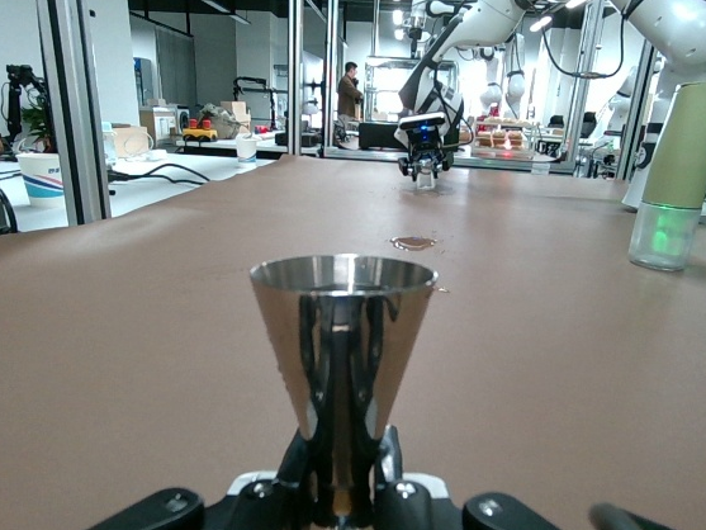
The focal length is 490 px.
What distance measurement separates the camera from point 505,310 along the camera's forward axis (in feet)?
1.55

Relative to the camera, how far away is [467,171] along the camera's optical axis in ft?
5.43

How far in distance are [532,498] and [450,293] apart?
0.29 metres

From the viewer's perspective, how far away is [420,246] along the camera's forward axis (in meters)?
0.69

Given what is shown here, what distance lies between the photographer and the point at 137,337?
15.12 inches

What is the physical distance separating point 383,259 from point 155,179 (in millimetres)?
1197

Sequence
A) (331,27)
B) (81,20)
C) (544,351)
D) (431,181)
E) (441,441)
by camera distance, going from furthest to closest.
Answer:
(331,27)
(431,181)
(81,20)
(544,351)
(441,441)

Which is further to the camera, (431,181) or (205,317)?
(431,181)

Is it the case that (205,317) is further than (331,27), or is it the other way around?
(331,27)

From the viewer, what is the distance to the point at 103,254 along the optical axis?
58.5 cm

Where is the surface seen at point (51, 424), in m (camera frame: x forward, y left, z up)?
(0.278, 0.169, -0.089)

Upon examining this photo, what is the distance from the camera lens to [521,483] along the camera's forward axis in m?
0.24

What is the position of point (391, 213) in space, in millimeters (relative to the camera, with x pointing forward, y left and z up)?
(902, -70, 93)

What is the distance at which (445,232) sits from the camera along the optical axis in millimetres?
776

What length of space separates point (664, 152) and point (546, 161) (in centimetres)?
182.4

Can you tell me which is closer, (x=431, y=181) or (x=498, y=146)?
(x=431, y=181)

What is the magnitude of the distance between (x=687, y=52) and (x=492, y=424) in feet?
3.05

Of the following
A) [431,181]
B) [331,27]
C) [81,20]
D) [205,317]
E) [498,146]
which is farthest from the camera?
[498,146]

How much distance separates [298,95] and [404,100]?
0.52m

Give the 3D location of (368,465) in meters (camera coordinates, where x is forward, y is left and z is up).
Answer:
(0.122, -0.004, -0.051)

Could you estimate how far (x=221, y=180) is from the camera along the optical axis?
1198 mm

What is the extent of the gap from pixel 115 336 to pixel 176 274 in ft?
0.50

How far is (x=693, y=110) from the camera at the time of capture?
582 mm
